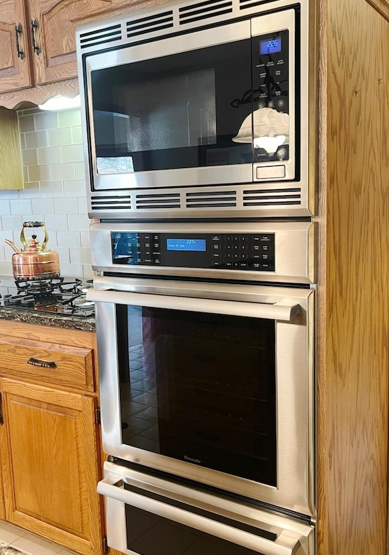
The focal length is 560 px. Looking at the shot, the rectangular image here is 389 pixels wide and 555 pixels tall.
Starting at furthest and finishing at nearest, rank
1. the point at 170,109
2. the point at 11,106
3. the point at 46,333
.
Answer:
the point at 11,106 → the point at 46,333 → the point at 170,109

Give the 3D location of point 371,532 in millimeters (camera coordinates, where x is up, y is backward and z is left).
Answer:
(-840, -1832, -584)

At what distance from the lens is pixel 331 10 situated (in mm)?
1254

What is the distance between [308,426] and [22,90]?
1784 mm

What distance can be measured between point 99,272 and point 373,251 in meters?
0.84

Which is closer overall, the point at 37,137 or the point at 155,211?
the point at 155,211

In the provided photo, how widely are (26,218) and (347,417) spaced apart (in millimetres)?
1981

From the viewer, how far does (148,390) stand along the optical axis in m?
1.65

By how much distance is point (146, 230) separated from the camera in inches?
62.3

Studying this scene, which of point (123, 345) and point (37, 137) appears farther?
point (37, 137)

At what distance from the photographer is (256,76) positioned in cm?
131

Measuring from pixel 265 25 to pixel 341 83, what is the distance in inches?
9.0

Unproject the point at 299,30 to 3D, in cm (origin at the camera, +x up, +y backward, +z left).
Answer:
(55, -124, -23)

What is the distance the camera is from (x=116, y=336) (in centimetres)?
168

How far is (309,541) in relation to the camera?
4.56 feet

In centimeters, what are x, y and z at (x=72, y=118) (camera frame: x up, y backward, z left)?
(74, -260, 57)

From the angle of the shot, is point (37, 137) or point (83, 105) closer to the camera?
point (83, 105)

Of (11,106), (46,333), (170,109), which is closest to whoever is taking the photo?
(170,109)

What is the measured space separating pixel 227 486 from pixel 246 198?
2.54 ft

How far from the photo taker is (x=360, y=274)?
61.7 inches

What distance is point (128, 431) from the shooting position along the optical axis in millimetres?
1709

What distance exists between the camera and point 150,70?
149 cm

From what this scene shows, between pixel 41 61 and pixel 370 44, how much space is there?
1.30 metres
